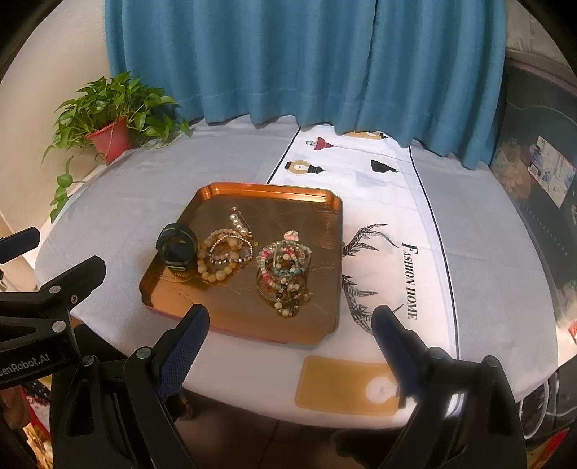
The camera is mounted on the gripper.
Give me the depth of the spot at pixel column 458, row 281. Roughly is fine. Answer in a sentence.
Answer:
From where the picture was taken, the spot at pixel column 458, row 281 is about 260 millimetres away.
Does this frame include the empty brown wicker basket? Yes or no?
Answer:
no
